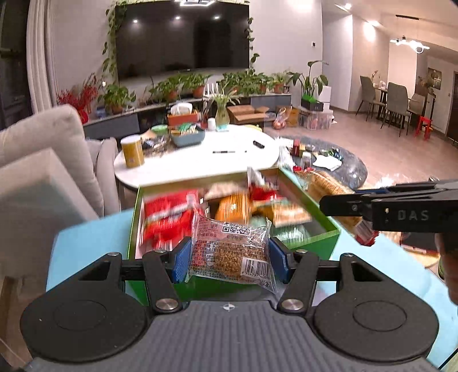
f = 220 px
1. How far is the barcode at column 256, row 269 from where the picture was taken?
Close to 13.3 cm.
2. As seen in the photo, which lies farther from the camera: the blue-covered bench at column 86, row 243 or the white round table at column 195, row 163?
That's the white round table.
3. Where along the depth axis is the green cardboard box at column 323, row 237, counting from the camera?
25.2 cm from the camera.
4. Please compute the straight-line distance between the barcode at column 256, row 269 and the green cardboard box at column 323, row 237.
It's about 15.8 cm.
